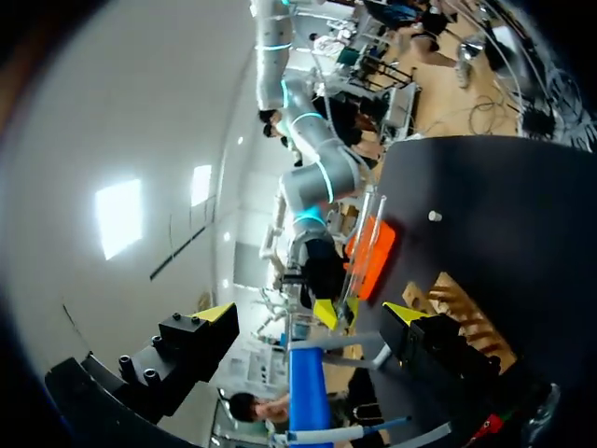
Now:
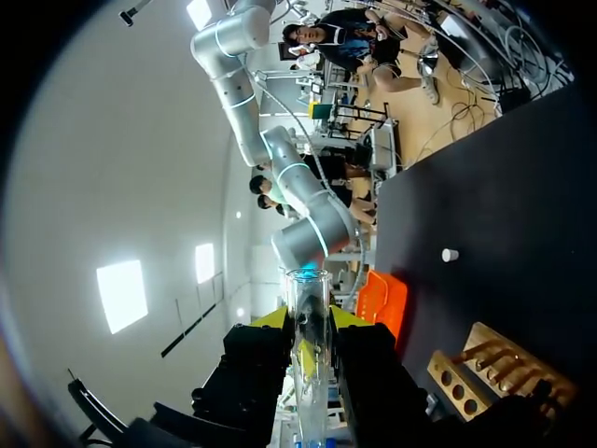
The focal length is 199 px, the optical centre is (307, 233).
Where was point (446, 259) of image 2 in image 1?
[431, 218]
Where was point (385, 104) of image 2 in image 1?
[413, 68]
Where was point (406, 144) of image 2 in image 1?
[423, 110]
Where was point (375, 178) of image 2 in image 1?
[384, 133]
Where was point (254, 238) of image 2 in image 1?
[251, 164]
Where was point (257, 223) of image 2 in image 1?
[258, 150]
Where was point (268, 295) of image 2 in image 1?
[257, 223]
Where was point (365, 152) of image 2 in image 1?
[381, 106]
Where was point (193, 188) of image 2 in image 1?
[201, 111]
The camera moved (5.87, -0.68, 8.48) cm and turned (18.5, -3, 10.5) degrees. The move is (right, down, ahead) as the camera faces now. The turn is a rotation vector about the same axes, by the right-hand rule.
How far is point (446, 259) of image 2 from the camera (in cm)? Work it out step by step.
Same point in image 1: (431, 218)
Lens distortion: too large to triangulate
Depth ~ 27.6 cm
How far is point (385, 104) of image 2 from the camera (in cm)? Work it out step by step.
Same point in image 1: (413, 68)
Lens distortion: too large to triangulate
Depth ~ 204.1 cm
